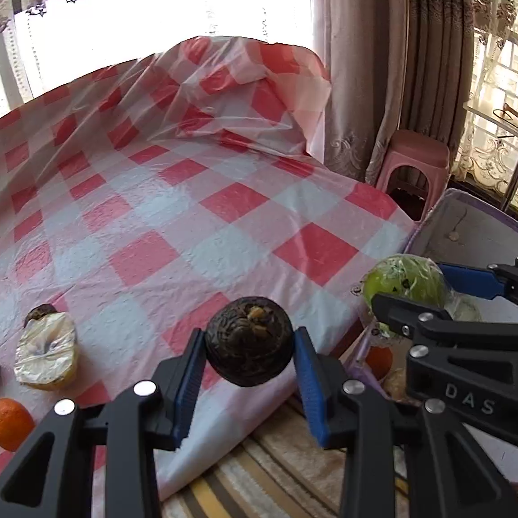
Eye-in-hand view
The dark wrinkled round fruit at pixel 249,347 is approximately 1.5 in in width.
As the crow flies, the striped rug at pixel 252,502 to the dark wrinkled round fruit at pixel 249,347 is 3.8 in.
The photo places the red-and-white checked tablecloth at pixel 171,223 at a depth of 10.6 in.
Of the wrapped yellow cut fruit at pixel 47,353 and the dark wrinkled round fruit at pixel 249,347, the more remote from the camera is the wrapped yellow cut fruit.
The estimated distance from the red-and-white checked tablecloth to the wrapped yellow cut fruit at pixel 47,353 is 6.8 in.
